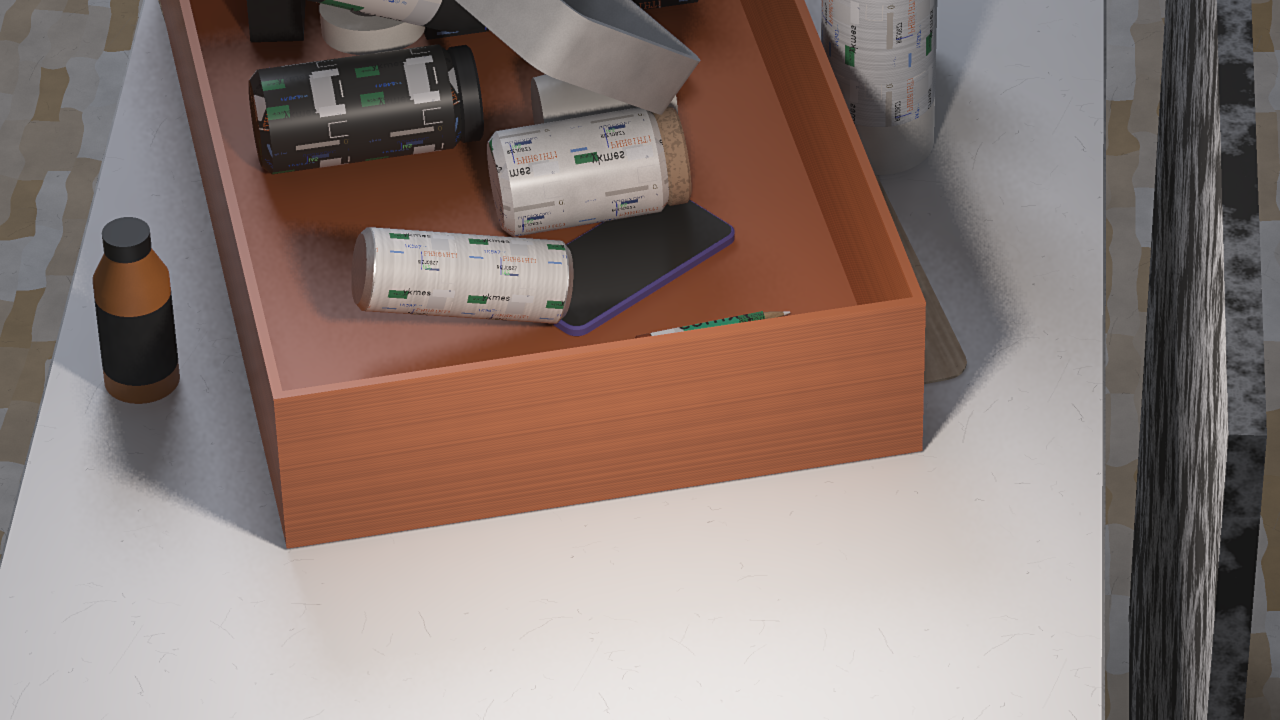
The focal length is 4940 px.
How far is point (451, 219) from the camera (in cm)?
325.6
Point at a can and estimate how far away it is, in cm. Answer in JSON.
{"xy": [461, 275], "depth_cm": 310.6}
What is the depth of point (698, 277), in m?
3.205
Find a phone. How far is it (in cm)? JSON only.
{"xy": [637, 260], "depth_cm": 320.6}
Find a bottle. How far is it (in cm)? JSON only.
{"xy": [135, 315], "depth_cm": 308.0}
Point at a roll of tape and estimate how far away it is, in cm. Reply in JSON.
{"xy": [365, 31], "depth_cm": 329.2}
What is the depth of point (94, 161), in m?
4.603
